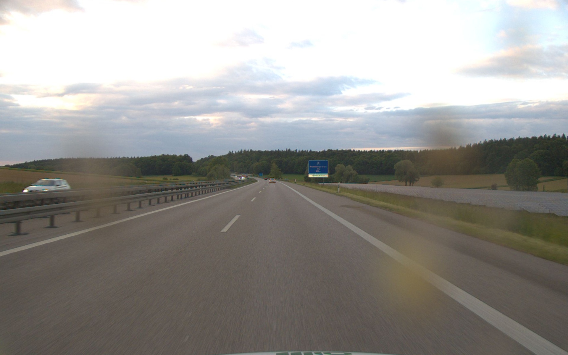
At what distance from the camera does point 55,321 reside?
5046mm

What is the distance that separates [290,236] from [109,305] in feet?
23.0

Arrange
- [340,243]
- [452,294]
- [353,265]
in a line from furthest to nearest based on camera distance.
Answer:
[340,243], [353,265], [452,294]

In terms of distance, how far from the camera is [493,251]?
10081 mm

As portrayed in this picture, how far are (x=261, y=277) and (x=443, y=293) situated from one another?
8.72 ft

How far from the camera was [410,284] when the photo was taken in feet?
23.0

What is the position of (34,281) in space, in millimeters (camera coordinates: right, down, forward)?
(-3762, 1504, 7072)

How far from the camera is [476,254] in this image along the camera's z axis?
9.64m

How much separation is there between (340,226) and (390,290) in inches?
339

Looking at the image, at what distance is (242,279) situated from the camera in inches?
285

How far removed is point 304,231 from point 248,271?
5.71 metres

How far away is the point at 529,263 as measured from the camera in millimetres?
8653

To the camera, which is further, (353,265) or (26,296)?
(353,265)

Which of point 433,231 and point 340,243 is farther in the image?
point 433,231

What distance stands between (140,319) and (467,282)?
4675 mm

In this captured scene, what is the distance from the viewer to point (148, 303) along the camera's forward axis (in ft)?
19.2

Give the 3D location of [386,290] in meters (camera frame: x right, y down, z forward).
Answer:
(1.34, 1.51, 6.55)

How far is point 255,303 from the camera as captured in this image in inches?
229

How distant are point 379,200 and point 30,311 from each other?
986 inches

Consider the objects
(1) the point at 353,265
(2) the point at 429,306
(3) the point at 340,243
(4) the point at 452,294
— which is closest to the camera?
(2) the point at 429,306

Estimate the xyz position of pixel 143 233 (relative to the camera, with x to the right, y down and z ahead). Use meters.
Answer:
(-3.99, 1.53, 13.15)

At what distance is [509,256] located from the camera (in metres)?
9.51
